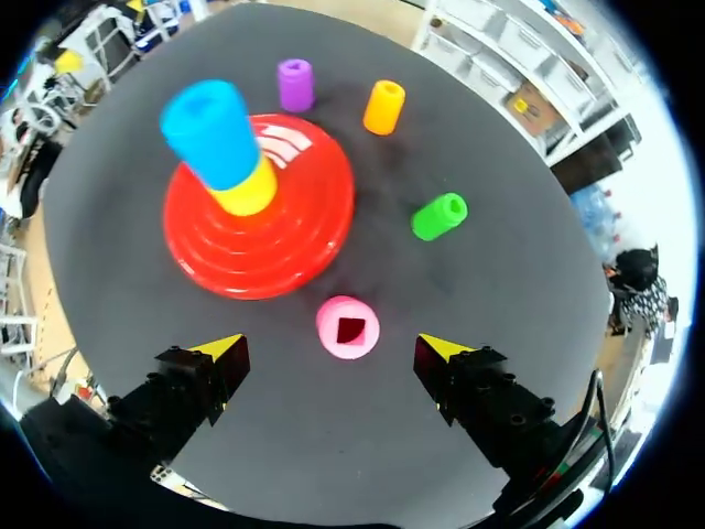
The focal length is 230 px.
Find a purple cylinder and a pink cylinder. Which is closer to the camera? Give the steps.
Purple cylinder: at (294, 72), depth ≈ 16.2 cm
Pink cylinder: at (348, 325), depth ≈ 13.3 cm
Compare the depths: 13.3 < 16.2
Closer to the camera: pink cylinder
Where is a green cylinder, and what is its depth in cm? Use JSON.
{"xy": [442, 215], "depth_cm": 15.4}
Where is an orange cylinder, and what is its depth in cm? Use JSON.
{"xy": [388, 96], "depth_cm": 16.4}
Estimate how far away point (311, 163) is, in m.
0.176
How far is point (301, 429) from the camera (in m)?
0.164
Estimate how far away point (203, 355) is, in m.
0.070
